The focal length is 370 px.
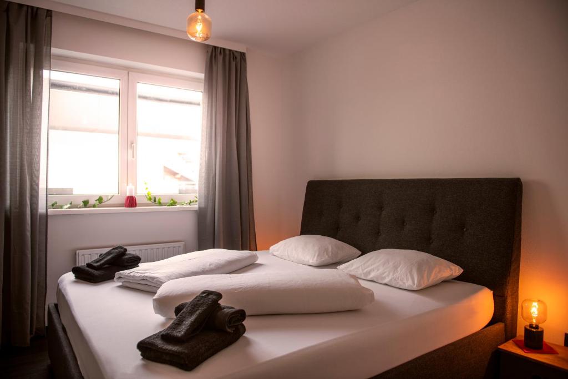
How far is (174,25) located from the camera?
3.00m

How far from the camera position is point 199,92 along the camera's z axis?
11.7 ft

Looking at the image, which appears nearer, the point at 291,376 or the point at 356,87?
the point at 291,376

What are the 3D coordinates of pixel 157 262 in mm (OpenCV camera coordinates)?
(-729, 418, 2109)

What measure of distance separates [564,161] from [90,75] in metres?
3.32

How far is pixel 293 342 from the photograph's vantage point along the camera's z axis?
4.11ft

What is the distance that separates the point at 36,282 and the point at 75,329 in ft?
4.48

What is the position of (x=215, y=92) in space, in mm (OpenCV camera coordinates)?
(-619, -873, 3314)

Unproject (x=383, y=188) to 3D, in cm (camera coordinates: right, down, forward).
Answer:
(70, -1, 259)

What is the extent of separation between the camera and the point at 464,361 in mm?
1635

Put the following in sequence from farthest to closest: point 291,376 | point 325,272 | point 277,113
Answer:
point 277,113
point 325,272
point 291,376

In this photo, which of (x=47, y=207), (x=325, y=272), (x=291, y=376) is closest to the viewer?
(x=291, y=376)

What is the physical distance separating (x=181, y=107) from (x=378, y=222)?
2133 millimetres

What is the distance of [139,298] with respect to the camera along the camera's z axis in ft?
5.51

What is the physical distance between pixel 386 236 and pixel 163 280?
1.47 m

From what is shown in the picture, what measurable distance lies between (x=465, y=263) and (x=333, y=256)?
78 cm

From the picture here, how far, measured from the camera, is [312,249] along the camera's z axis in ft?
7.96

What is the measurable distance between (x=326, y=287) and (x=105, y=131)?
8.21 ft

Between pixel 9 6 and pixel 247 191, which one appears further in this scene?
pixel 247 191

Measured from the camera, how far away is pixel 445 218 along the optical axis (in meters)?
2.20

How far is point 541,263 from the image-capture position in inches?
75.6

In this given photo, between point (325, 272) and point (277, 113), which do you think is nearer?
point (325, 272)

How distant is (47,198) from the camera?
262 centimetres
